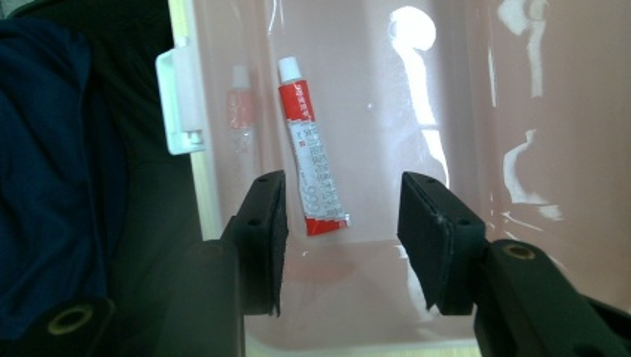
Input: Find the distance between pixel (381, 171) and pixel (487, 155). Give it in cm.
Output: Just about 7.7cm.
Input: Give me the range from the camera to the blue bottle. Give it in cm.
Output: The camera can't see the blue bottle from here.
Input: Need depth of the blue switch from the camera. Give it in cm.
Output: I can't answer that: there isn't a blue switch in the photo.
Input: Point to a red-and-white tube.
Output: (311, 174)
